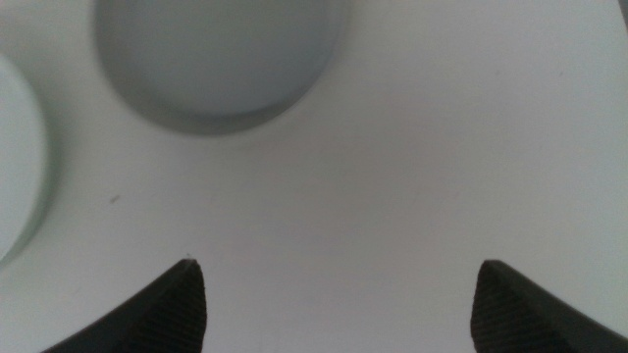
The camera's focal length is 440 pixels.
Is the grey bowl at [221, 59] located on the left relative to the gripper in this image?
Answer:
Yes
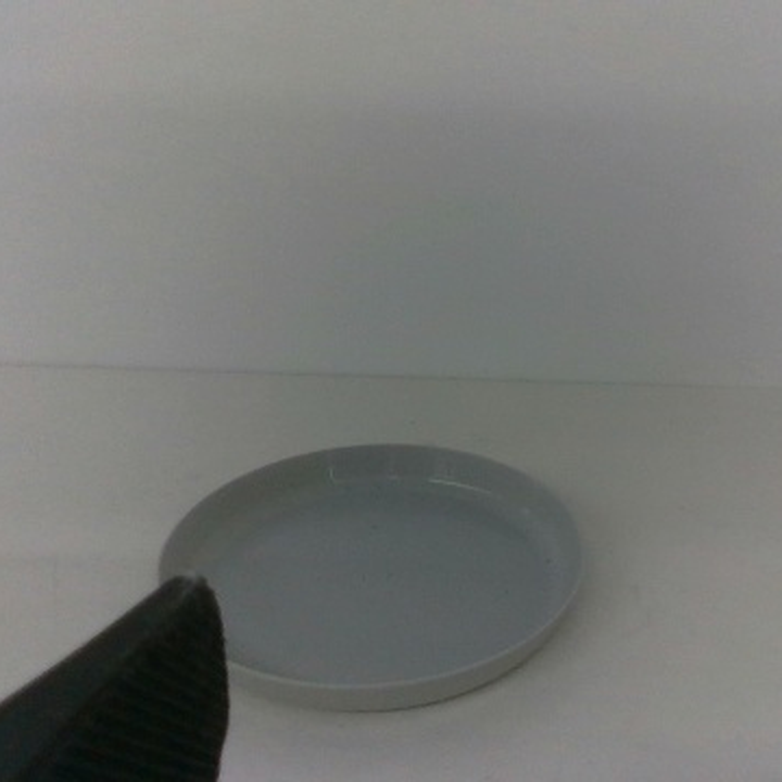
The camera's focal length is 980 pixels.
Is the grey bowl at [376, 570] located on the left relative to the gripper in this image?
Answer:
Yes
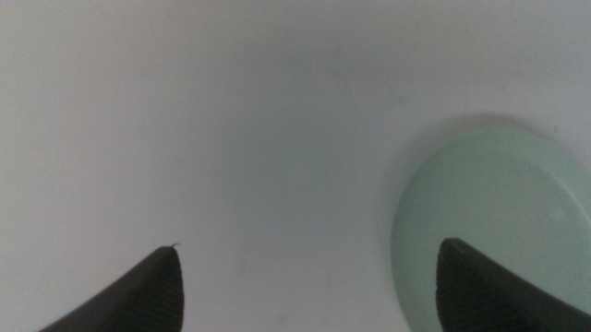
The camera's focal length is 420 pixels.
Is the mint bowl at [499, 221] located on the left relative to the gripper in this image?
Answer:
No
